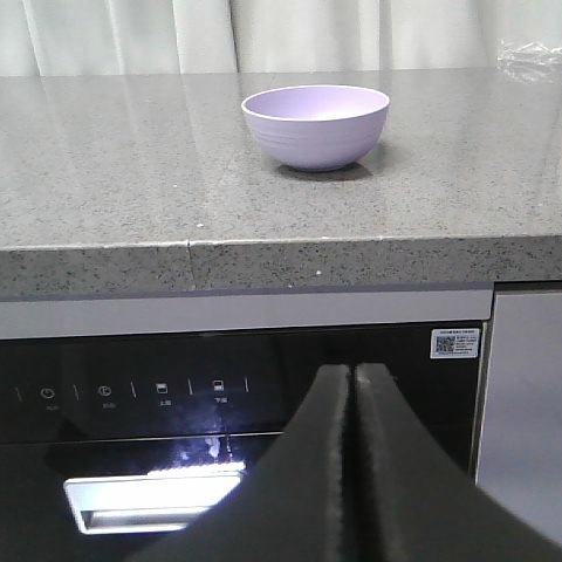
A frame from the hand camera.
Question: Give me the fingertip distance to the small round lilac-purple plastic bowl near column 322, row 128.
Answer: 38.7 centimeters

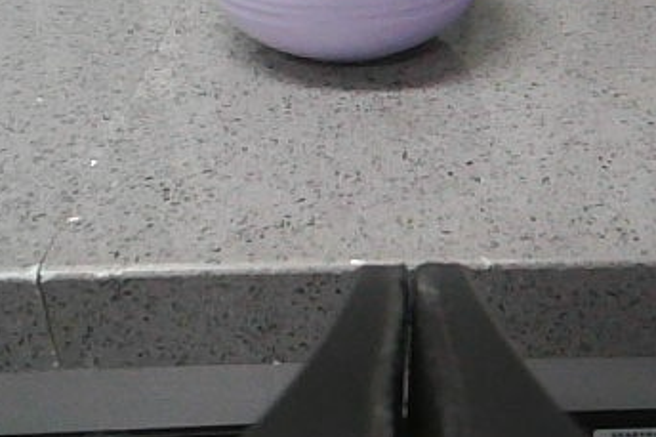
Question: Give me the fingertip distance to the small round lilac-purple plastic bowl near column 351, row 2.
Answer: 25.1 centimeters

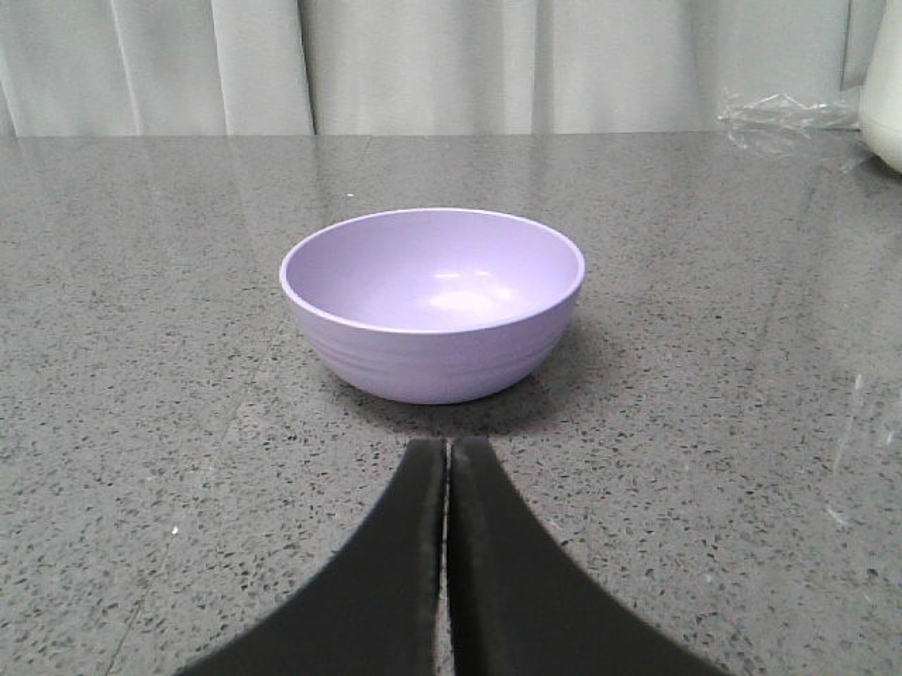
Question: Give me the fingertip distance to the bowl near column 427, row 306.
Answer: 24.7 centimeters

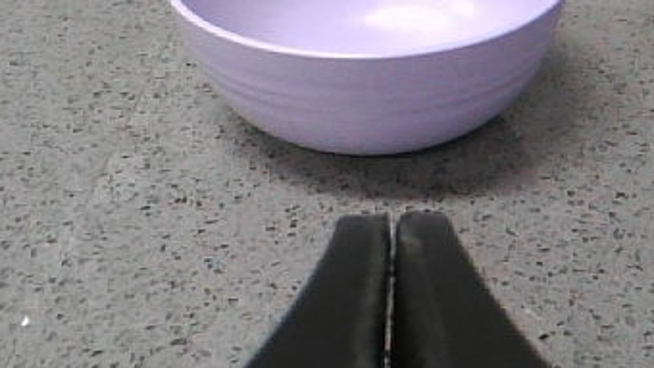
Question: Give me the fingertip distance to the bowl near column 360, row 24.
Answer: 25.4 centimeters

